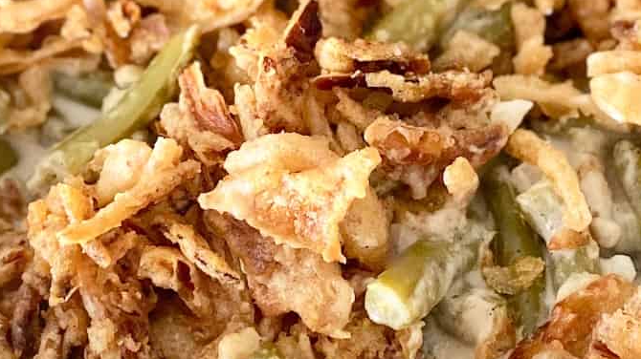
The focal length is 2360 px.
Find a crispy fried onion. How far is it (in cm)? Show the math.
Pixel: (293, 190)
Opposite edges: (202, 195), (366, 193)
Span in the image = √((366 − 202)² + (195 − 193)²) = 164 px
True span ≈ 3.5 cm
Distance = focal length × true span ÷ span in the image = 2360 × 3.5 ÷ 164 = 50.4 cm
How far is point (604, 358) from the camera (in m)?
0.50
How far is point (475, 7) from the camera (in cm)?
55.6
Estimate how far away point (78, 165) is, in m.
0.53
